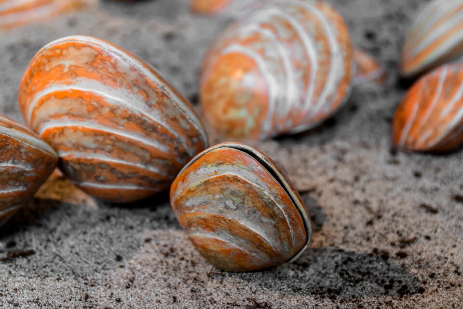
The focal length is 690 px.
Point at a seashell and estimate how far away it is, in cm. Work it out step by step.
Location: (109, 118)
Edge pixels: (31, 60), (179, 170)
Size in the image = sqrt((179 - 31)^2 + (170 - 60)^2) = 184 px
Actual size: about 5.5 cm
Distance = focal length * actual size / size in the image = 690 * 5.5 / 184 = 20.6 cm
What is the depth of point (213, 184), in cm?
19.0
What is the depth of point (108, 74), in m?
0.201
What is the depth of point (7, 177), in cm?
19.7
